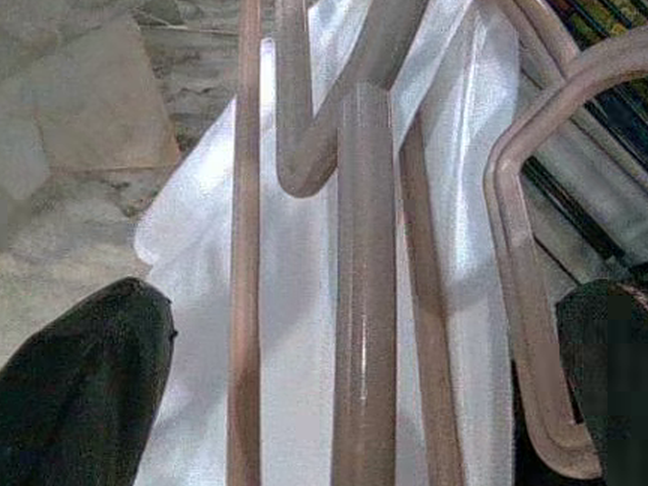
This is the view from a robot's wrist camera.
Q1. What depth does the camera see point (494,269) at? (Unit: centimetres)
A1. Approx. 16.4 cm.

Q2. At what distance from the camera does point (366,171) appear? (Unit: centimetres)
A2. Approx. 10.3 cm.

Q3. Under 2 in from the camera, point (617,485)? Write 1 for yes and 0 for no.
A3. 0

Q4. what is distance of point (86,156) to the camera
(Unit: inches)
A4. Approx. 35.5 in.

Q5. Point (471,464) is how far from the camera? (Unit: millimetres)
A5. Approx. 137 mm.

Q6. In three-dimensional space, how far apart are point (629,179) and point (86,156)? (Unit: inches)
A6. Approx. 39.5 in.

